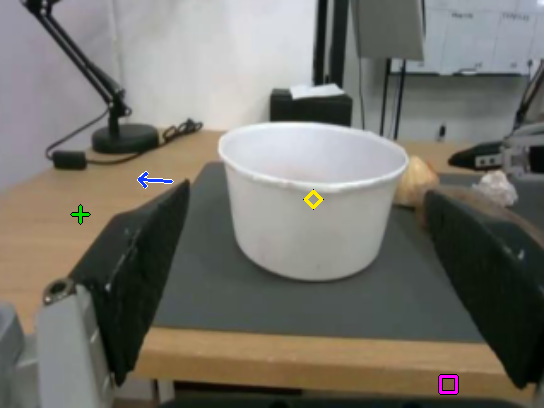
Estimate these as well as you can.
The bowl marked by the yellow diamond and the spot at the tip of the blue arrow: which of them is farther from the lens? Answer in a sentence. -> The spot at the tip of the blue arrow is deeper.
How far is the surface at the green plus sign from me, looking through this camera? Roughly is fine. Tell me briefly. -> 0.45 metres from the camera.
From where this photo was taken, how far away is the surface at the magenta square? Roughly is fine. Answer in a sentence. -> It's 0.25 metres away.
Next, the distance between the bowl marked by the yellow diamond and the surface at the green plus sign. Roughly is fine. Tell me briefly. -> Somewhere around 0.36 metres.
